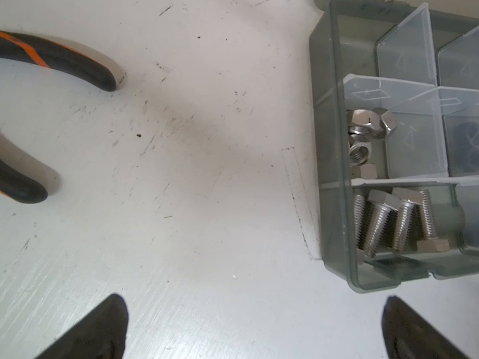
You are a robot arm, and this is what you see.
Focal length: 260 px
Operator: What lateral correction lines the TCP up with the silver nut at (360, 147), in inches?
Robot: 3.4 inches to the right or so.
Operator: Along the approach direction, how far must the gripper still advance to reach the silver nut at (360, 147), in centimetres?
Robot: 13.3 centimetres or so.
